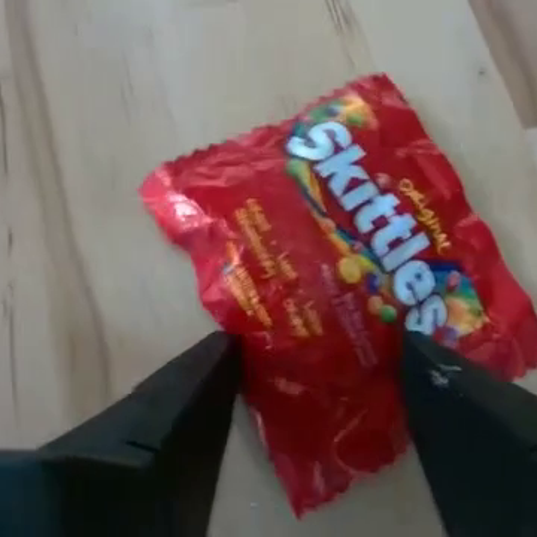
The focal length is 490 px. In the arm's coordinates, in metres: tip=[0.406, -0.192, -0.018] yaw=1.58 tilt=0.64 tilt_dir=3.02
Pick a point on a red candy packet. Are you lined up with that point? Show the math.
Red candy packet: pixel (328, 230)
Going straight down, the gripper lands at: (322, 356)
Gap right in the image ≈ -0.002 m
Gap up in the image ≈ 0.023 m
Image right, in the arm's axes = (cos(yaw), sin(yaw)) = (cos(1.58), sin(1.58)) = (-0.009, 1.000)
Image up, in the arm's axes = (-sin(yaw), cos(yaw)) = (-1.000, -0.009)
Move = gap right * image right + gap up * image up = -0.002 * (-0.009, 1.000) + 0.023 * (-1.000, -0.009) = (-0.023, -0.002) m
Goal = tip + move = (0.406, -0.192) + (-0.023, -0.002) = (0.383, -0.194) m
Length of the move = sqrt((-0.023)^2 + (-0.002)^2) = 0.023 m
Lined up (within 0.02 m)? 0.023 >= 0.02, so no
